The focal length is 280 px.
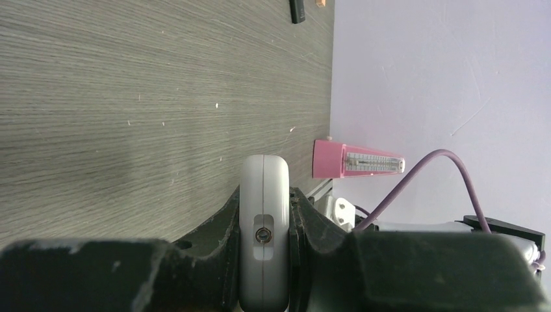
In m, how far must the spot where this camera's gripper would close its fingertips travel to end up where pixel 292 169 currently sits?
0.399

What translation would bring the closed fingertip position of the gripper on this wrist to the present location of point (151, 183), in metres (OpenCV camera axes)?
(-0.104, 0.005, 0.091)

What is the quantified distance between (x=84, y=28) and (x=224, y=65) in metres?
0.156

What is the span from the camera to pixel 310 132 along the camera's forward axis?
0.632m

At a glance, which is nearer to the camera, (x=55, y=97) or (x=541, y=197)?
(x=55, y=97)

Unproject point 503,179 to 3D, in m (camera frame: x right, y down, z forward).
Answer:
(0.548, 0.054, 0.667)

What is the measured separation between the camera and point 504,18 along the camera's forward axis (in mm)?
623

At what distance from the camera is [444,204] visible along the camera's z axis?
0.726m

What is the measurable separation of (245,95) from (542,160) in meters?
0.705

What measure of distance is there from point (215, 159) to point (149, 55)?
0.429 ft

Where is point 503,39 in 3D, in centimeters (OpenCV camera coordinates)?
(51.8, -26.6, 62.9)

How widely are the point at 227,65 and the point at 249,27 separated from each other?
7.7 cm

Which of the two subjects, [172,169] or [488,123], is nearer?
[172,169]

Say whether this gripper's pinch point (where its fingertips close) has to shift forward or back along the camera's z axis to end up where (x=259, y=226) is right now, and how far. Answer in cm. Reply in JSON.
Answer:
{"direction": "back", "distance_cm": 5.7}

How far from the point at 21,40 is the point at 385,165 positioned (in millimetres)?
611

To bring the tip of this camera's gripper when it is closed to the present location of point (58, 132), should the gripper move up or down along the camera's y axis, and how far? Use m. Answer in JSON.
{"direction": "up", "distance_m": 0.033}

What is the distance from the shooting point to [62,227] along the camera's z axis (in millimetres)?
179

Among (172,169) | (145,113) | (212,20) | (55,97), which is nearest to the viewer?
(55,97)

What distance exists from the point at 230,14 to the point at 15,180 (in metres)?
0.263

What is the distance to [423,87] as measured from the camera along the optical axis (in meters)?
0.707

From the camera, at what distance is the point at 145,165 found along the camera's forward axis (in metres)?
0.234

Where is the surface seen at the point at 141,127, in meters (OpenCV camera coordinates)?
(-0.109, -0.024, 0.227)

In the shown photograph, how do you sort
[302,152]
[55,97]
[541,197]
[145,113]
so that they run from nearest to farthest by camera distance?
[55,97]
[145,113]
[302,152]
[541,197]

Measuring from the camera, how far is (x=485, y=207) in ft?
2.269

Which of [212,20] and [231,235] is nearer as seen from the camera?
[231,235]

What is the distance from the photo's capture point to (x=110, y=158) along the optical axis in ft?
0.675

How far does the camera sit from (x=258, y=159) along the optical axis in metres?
0.101
